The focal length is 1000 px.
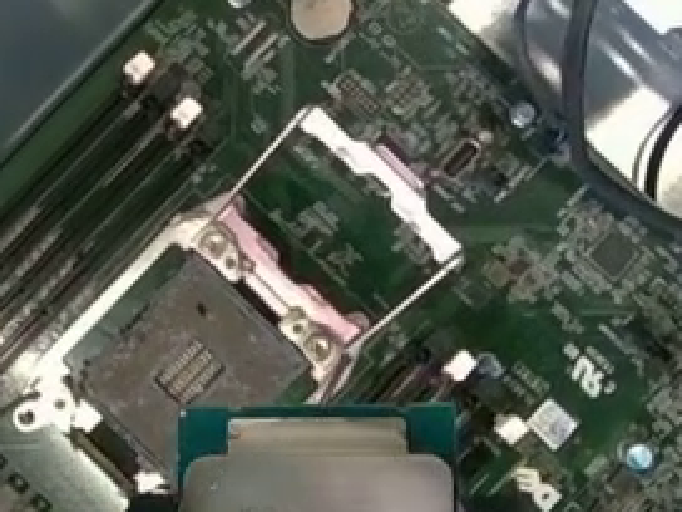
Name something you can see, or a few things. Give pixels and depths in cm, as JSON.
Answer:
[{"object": "cpu cover", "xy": [374, 197], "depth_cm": 32.5}]

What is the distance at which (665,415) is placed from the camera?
0.333m

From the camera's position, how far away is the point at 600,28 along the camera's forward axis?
13.46 inches

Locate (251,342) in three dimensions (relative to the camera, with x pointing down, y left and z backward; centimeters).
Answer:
(2.7, 2.9, -32.0)

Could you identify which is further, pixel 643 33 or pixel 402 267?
pixel 402 267

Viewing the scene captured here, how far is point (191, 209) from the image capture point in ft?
1.053

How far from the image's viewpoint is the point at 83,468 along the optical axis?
32.1cm

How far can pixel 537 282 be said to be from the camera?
329 mm

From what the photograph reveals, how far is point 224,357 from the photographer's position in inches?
12.60

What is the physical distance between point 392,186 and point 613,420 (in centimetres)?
10.2

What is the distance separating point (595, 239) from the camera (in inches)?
12.99

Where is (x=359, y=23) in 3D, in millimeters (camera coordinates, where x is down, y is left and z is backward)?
(-76, -6, -323)

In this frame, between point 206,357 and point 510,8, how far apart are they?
15.5 cm

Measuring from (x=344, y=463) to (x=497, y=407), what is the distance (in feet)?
0.571

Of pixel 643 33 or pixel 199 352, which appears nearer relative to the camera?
pixel 643 33

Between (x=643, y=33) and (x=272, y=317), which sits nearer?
(x=643, y=33)

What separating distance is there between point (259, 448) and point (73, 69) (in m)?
0.185

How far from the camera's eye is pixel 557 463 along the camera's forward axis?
1.087ft
